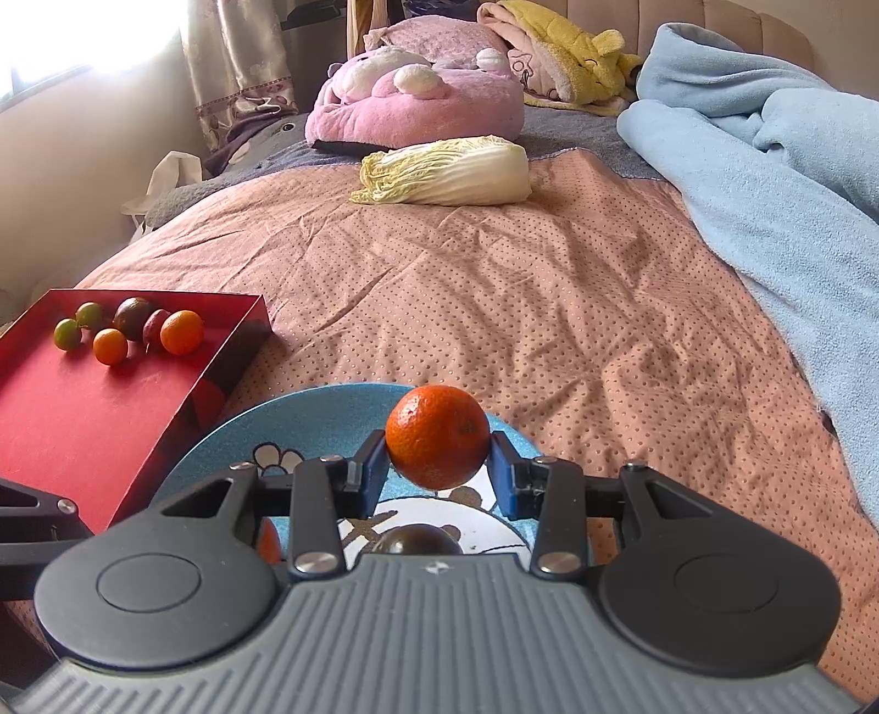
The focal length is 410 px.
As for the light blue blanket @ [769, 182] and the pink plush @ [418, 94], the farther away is the pink plush.
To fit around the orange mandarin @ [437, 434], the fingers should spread 3.5 cm.
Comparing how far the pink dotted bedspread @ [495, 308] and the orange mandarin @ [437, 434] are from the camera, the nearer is the orange mandarin.
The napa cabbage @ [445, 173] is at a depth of 40.9 cm.
